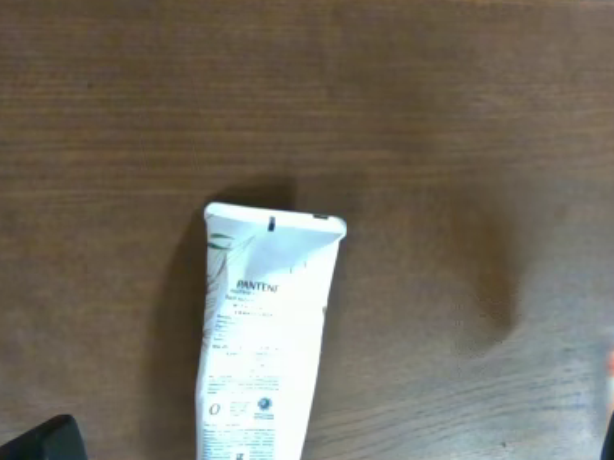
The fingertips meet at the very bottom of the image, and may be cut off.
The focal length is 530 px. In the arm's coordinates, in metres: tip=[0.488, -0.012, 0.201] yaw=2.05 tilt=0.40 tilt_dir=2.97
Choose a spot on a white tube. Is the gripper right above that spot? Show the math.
White tube: at (272, 247)
Where the gripper would land: (257, 274)
Error right in the image: about 0.008 m
Error up in the image: about 0.014 m
Image right, in the arm's axes = (cos(yaw), sin(yaw)) = (cos(2.05), sin(2.05)) = (-0.461, 0.887)
Image up, in the arm's axes = (-sin(yaw), cos(yaw)) = (-0.887, -0.461)
Move = error right * image right + error up * image up = 0.008 * (-0.461, 0.887) + 0.014 * (-0.887, -0.461) = (-0.016, 0.001) m
New position = tip + move = (0.488, -0.012) + (-0.016, 0.001) = (0.472, -0.011) m
Distance to move = sqrt((-0.016)^2 + 0.001^2) = 0.016 m
Lined up (within 0.02 m)? 0.016 < 0.02, so yes
